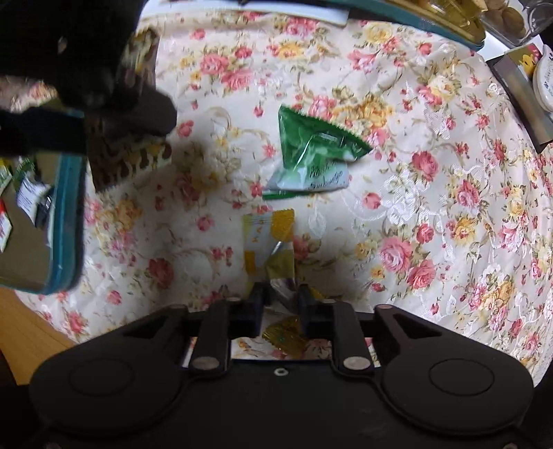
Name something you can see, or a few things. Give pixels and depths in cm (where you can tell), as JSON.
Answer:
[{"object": "small gold foil sweet", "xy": [283, 337], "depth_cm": 17.7}, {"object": "green foil sachet", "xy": [315, 155], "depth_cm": 15.8}, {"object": "yellow-and-white sweet wrapper", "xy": [268, 248]}]

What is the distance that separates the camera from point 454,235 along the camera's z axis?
178 millimetres

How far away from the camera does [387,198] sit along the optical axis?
17.8cm

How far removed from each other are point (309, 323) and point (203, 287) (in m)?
0.114

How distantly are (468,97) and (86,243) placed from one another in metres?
0.377

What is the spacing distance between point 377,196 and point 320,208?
0.043 m

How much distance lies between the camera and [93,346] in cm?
5.1

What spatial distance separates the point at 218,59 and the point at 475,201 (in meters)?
0.255

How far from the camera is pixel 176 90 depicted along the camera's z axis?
0.186 m

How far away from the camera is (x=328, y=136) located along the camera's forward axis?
15.4cm

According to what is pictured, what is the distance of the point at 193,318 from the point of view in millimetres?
84

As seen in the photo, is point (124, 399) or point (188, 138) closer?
point (124, 399)

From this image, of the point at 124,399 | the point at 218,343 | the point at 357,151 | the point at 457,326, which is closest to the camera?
the point at 124,399

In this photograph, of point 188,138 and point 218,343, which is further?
point 188,138

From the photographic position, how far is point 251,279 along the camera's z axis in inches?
6.61

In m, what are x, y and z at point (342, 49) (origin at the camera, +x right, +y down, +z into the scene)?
(0.051, -0.154, 0.181)

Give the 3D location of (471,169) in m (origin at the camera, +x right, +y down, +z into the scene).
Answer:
(0.166, -0.051, 0.179)

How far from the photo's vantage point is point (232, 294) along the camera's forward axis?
180 millimetres
